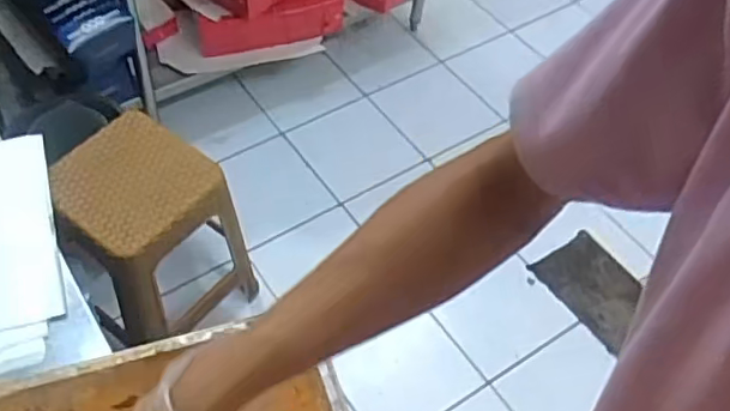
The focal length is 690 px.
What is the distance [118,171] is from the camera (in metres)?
1.371

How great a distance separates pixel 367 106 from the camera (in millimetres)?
2257

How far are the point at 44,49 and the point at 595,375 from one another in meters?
1.610

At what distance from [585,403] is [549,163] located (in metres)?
1.516

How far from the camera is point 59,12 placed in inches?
64.51

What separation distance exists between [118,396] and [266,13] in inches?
64.08

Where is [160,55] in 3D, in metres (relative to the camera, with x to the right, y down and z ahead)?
(-0.623, -0.454, 2.061)

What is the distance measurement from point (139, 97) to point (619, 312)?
143.4 cm

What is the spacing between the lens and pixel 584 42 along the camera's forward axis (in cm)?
36.5

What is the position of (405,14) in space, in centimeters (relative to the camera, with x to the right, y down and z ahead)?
(12.9, -63.2, 233.1)

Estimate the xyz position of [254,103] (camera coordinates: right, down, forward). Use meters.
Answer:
(-0.348, -0.318, 2.148)

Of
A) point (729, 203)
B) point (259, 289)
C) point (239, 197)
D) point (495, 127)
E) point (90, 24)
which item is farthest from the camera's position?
point (495, 127)

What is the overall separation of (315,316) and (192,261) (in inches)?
56.20

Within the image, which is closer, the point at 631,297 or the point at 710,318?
the point at 710,318

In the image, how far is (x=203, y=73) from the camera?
2078 mm

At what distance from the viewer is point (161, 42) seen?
6.700 feet

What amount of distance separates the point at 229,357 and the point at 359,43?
6.506 ft

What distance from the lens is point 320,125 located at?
2173 millimetres

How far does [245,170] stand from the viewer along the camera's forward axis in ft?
6.688

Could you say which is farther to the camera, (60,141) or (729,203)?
(60,141)

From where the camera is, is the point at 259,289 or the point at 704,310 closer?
the point at 704,310

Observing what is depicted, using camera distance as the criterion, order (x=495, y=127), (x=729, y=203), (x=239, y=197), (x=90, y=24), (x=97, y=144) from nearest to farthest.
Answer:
(x=729, y=203)
(x=97, y=144)
(x=90, y=24)
(x=239, y=197)
(x=495, y=127)

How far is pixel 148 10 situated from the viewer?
2.263 m
